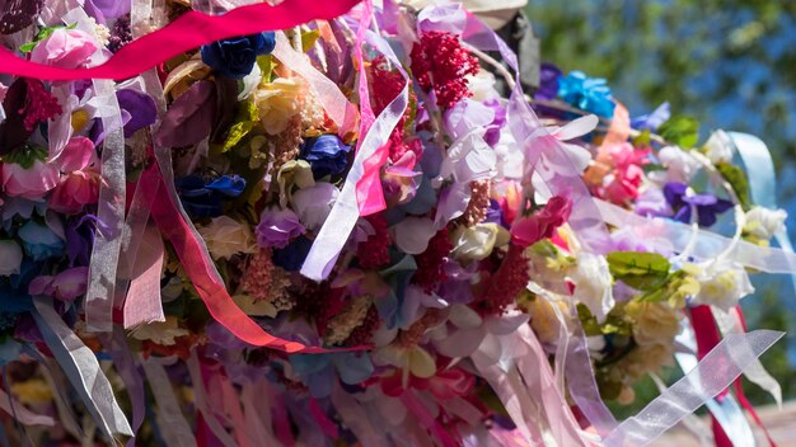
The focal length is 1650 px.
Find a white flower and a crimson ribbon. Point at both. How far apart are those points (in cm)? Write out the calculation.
White flower: pixel (593, 283), depth ≈ 105.7 cm
Crimson ribbon: pixel (205, 269), depth ≈ 86.2 cm
Difference across the image ≈ 22.6 cm
Depth difference = 105.7 − 86.2 = 19.5 cm
Straight-line distance = √(difference across the image² + depth difference²) = √(22.6² + 19.5²) = 29.8 cm
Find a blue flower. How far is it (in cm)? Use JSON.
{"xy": [329, 368], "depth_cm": 101.7}
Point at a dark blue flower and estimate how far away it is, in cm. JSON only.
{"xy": [238, 53], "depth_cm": 85.0}
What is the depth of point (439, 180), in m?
0.95
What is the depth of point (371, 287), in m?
0.96
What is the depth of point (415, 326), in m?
1.00
